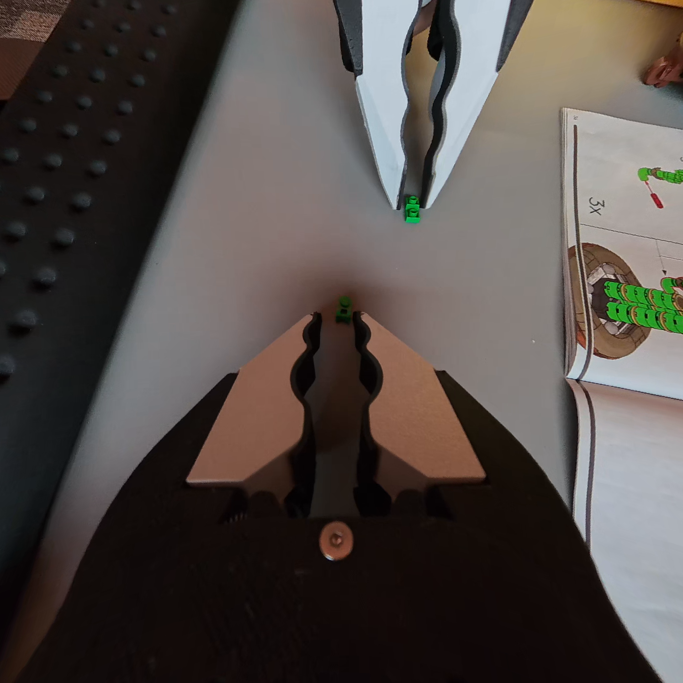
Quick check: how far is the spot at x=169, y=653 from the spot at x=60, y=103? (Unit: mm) ~253 millimetres
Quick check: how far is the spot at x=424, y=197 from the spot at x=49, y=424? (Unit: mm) ~218 millimetres
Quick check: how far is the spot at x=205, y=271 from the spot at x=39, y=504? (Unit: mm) ~126 millimetres
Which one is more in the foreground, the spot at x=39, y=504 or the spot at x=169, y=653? Closer: the spot at x=169, y=653
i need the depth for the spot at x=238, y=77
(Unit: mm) It's 201 millimetres away.
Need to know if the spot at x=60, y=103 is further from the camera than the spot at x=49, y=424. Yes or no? Yes
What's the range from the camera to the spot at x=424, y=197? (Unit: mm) I'd say 170 millimetres.
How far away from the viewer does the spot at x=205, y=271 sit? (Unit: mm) Around 161 millimetres.
